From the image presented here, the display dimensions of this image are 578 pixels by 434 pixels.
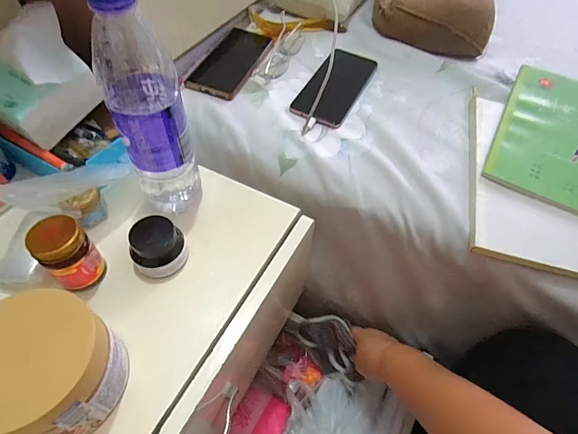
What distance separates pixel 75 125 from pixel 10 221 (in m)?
0.124

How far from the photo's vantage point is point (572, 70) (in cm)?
58.3

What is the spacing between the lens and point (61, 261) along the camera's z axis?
32.0cm

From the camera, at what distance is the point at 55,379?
0.782ft

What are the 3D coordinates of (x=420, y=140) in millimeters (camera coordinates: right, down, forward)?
(171, -99, 471)

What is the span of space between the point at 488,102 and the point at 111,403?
55.1 cm

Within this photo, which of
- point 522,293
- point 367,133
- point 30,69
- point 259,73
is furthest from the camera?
point 259,73

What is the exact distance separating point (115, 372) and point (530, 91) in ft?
1.963

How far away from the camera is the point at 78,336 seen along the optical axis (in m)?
0.251

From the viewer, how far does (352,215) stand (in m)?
0.445

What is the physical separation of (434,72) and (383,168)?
21.4 centimetres

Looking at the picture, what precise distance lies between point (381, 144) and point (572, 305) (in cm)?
27.1

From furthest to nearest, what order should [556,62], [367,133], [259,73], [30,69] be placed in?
[556,62] > [259,73] > [367,133] > [30,69]

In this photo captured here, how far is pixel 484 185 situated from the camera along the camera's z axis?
41.7 cm

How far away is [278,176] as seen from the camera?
1.507 feet

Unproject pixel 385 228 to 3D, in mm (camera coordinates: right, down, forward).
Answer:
(114, 13, 432)

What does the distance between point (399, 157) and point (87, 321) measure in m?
0.369

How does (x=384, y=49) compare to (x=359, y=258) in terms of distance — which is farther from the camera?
(x=384, y=49)

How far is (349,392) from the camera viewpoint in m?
0.538

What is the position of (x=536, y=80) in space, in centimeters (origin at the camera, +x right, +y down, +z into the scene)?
(35.1, -19.3, 51.5)

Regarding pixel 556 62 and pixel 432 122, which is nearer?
pixel 432 122

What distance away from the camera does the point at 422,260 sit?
0.433m

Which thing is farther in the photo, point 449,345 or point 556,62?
point 556,62
